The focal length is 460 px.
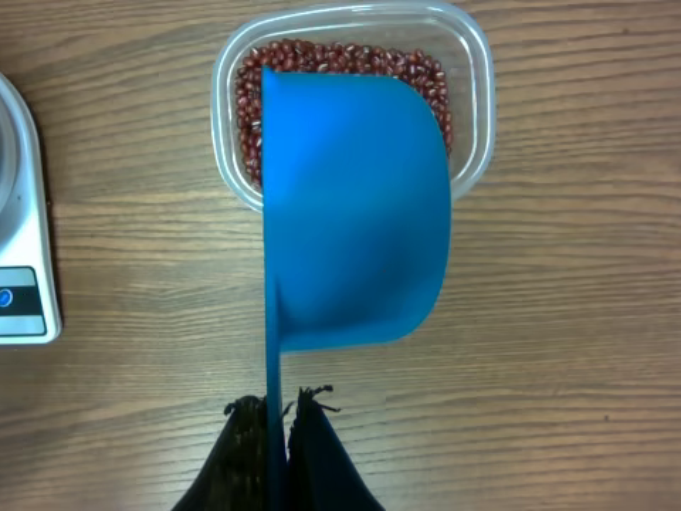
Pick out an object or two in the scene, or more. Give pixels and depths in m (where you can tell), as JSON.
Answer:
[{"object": "small dark red-brown beans", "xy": [329, 60], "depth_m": 0.280}, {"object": "clear rounded-rectangular plastic tub", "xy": [474, 85]}, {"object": "small blue plastic scoop", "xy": [359, 213]}]

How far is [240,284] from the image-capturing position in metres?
0.345

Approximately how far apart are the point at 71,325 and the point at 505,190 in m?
0.346

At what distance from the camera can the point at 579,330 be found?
36.2cm

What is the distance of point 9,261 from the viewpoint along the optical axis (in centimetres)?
31.3

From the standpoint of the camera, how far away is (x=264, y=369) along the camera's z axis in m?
0.355

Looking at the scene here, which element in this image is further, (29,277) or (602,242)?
(602,242)

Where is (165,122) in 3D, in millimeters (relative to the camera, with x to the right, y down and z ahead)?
(-130, -98, 327)

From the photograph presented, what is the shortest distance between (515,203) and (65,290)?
1.138 ft

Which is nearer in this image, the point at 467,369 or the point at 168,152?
the point at 168,152

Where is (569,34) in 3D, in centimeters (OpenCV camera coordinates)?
(15.7, -15.3, 33.4)

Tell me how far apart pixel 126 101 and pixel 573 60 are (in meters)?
0.320

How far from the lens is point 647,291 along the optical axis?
0.361m

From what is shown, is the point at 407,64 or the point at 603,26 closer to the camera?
the point at 407,64

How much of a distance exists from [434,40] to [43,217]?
0.295m

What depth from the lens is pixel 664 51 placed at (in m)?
0.340

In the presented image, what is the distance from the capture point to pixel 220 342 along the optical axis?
350 mm

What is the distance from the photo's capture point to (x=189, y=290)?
34.4cm
